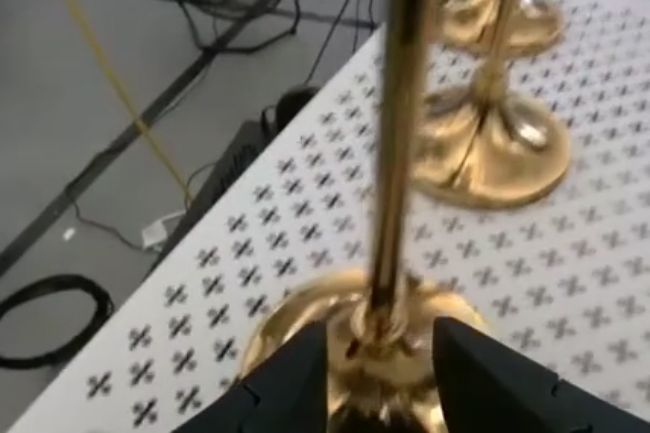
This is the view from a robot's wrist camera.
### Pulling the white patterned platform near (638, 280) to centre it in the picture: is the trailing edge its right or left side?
right

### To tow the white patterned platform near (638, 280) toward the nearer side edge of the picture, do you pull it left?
no

